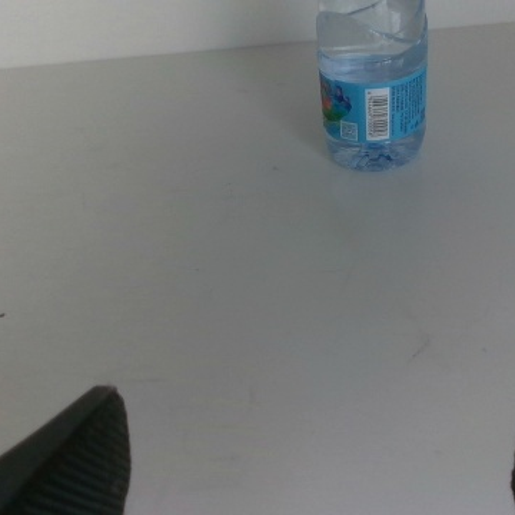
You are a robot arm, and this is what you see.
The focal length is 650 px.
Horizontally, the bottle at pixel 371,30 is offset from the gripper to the right.
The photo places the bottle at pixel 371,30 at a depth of 14 in.
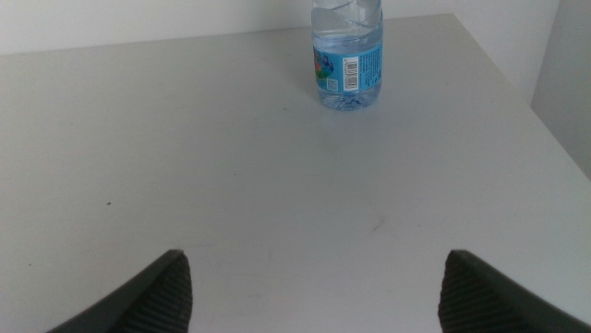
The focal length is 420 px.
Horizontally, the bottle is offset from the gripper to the right.
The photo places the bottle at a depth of 14 in.
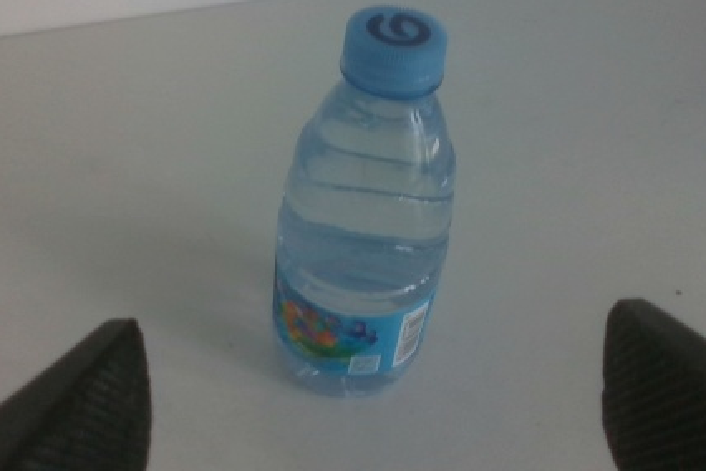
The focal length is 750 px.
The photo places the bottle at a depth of 10 in.
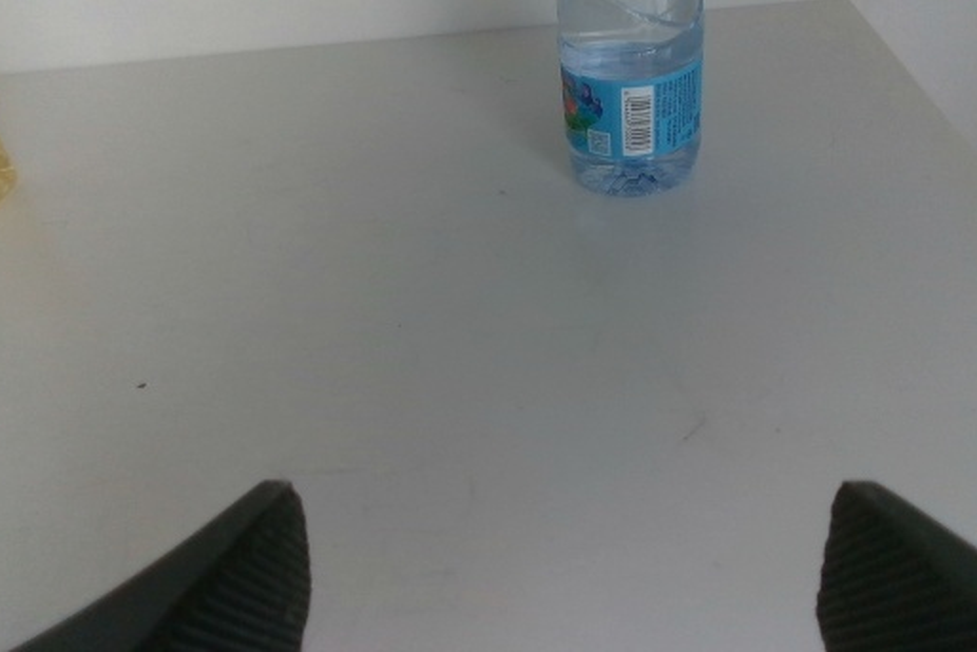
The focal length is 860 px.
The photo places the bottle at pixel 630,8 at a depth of 14 in.
